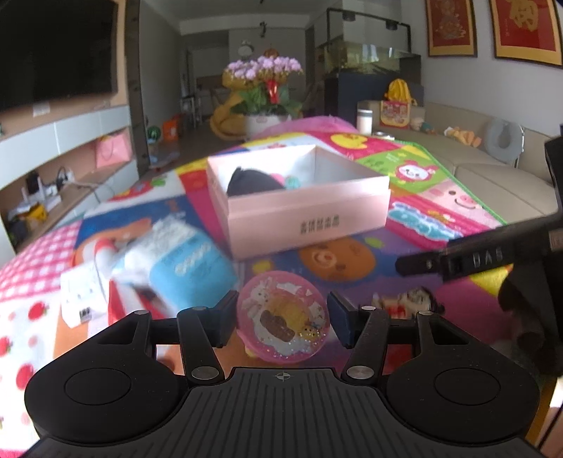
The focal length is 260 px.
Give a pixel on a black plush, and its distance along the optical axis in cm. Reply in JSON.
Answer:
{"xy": [253, 181], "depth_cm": 28.8}

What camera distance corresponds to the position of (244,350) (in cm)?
17.4

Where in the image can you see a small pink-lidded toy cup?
[283,322]

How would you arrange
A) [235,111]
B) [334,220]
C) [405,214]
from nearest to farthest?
[334,220], [405,214], [235,111]

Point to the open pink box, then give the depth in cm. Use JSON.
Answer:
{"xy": [306, 215], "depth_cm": 27.0}

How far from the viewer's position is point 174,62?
392.9 cm

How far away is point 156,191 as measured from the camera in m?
0.439

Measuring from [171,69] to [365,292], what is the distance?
5.225 meters

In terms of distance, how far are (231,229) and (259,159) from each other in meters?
0.205

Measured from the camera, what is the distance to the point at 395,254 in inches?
10.70

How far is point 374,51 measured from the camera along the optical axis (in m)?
2.200

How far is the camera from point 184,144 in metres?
3.323

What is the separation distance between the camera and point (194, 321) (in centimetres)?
8.8

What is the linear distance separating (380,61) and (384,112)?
0.934 metres

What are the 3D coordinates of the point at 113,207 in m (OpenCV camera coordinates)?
(-0.294, -0.044, 0.389)

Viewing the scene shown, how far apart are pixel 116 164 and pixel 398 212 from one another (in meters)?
2.180

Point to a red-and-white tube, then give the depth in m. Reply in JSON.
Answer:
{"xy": [102, 261], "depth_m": 0.235}

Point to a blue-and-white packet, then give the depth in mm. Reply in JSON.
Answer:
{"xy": [176, 261], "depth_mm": 189}

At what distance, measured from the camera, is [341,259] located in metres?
0.269

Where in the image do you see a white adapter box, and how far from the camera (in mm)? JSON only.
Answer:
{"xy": [79, 296], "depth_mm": 188}

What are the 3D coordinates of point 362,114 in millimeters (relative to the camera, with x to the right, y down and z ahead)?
(323, -476, 951)

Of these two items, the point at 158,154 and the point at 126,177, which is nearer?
the point at 126,177
